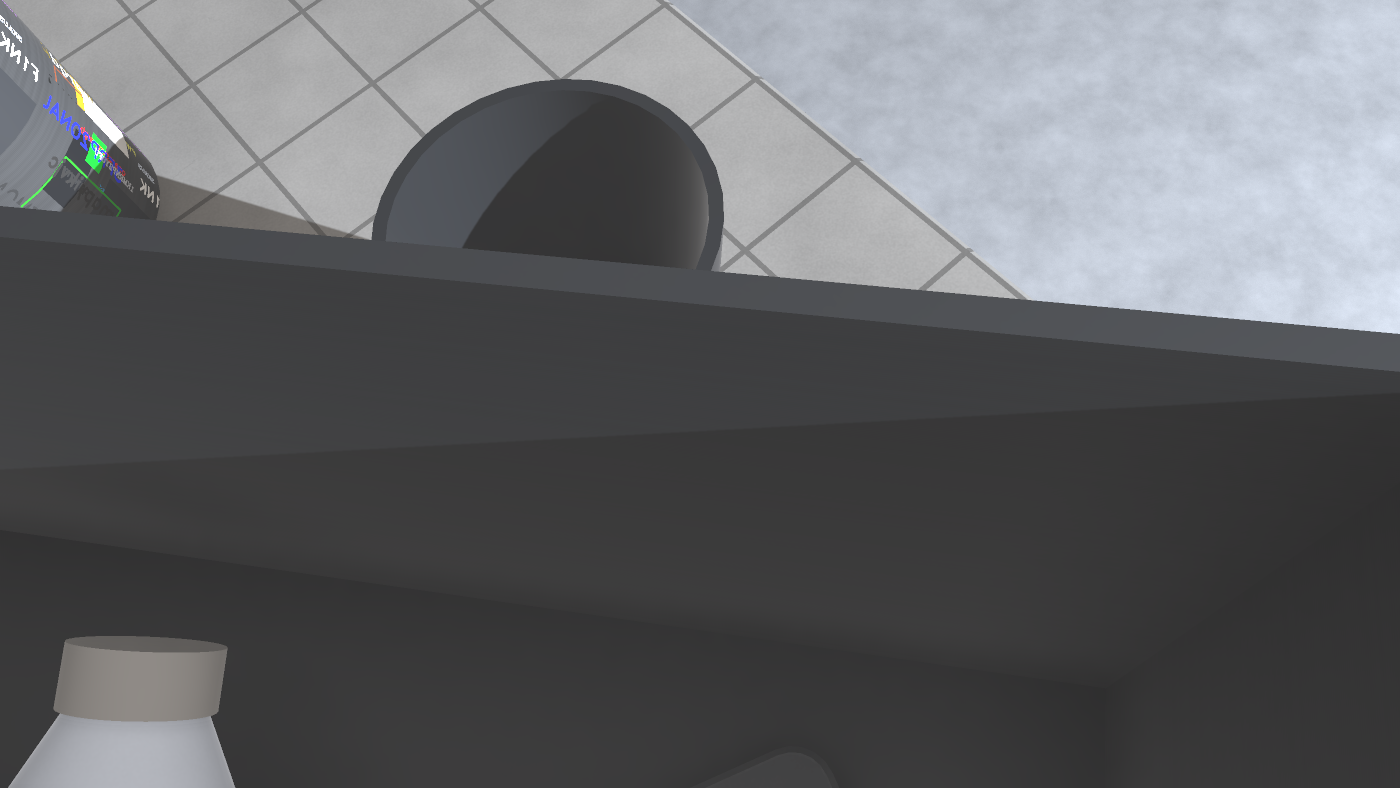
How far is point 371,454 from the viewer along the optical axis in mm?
179

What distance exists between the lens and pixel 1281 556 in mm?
154

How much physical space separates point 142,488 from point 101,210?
0.122 meters

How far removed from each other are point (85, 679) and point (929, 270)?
0.225m

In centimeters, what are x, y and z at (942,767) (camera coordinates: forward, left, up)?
(24.9, -5.5, -8.5)

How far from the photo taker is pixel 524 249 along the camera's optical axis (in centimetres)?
26.7

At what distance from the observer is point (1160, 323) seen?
4.22 inches

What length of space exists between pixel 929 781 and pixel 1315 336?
17.1cm

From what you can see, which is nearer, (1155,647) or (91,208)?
(1155,647)

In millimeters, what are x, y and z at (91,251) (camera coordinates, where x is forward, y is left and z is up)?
(126, 70, 16)

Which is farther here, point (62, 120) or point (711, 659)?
point (62, 120)

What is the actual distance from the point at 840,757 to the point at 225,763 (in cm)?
13.3

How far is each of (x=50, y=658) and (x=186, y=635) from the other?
1.42 inches

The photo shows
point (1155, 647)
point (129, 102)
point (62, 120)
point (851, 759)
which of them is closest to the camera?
point (1155, 647)

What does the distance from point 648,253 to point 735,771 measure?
12.4 centimetres

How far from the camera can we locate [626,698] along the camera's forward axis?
10.31 inches

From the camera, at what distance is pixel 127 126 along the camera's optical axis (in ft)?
1.170

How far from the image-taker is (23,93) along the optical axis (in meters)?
0.276

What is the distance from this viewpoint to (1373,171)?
132.5 cm

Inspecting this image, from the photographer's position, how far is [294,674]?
272mm

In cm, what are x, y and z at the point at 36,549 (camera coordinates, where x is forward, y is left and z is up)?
(29.4, 17.9, -4.2)

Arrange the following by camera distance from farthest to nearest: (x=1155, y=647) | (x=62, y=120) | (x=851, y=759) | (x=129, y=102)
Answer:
(x=129, y=102), (x=62, y=120), (x=851, y=759), (x=1155, y=647)
